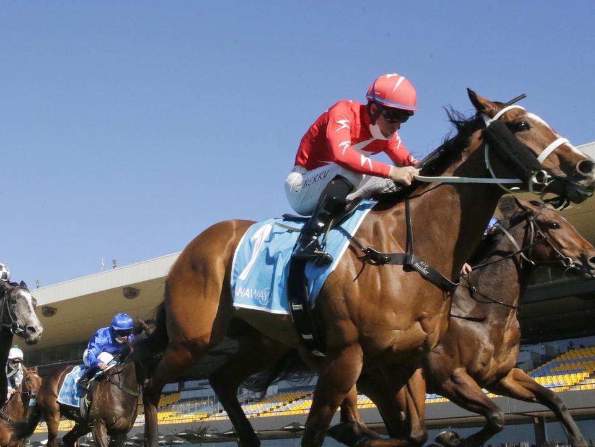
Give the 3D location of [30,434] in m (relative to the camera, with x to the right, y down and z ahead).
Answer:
(-4.27, 3.37, 12.23)

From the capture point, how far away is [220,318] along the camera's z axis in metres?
5.49

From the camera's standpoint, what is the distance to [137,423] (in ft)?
73.2

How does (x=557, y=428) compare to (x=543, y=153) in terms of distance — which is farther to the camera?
(x=557, y=428)

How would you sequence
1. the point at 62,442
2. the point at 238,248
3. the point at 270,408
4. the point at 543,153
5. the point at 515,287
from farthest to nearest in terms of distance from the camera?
the point at 270,408 > the point at 62,442 > the point at 515,287 > the point at 238,248 > the point at 543,153

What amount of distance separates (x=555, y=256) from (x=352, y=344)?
164 inches

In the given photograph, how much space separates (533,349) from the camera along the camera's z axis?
20.2 metres

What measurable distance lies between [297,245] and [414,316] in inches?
36.7

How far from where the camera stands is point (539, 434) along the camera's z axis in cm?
1707

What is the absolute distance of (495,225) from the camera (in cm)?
777

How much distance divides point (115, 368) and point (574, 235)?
6.81 m

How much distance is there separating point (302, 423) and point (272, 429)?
1464 mm

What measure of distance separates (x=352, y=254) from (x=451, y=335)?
2921mm

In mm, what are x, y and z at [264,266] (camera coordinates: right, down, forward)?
(-227, 294, 5254)

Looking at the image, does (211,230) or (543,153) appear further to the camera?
(211,230)

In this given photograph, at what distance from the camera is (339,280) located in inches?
185

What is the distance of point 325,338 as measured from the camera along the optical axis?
4.82 metres

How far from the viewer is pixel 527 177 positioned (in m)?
4.52

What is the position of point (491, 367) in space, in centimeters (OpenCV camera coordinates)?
(185, 138, 742)

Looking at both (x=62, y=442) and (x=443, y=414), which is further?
(x=443, y=414)

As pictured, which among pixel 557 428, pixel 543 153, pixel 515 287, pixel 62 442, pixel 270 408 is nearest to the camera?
pixel 543 153

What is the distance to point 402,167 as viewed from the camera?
5.01 metres

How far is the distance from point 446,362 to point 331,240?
2.73 meters
